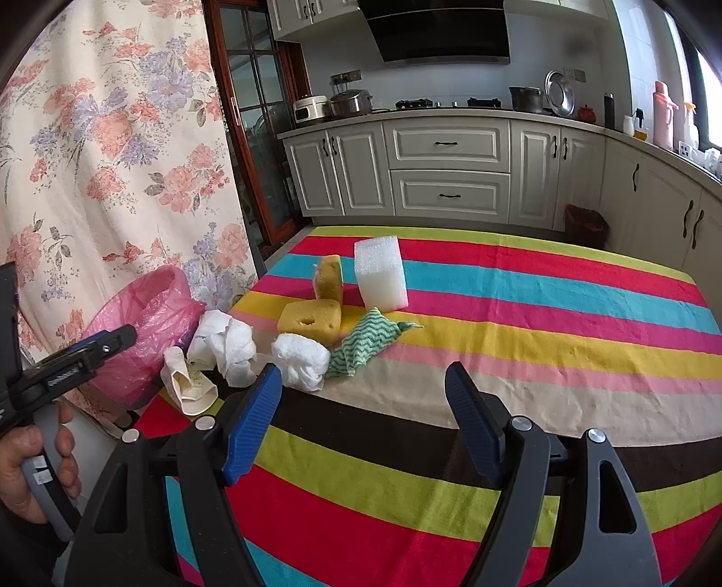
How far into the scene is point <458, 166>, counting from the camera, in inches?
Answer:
56.1in
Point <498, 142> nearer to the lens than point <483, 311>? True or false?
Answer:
false
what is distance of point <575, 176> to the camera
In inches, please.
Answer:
44.1in
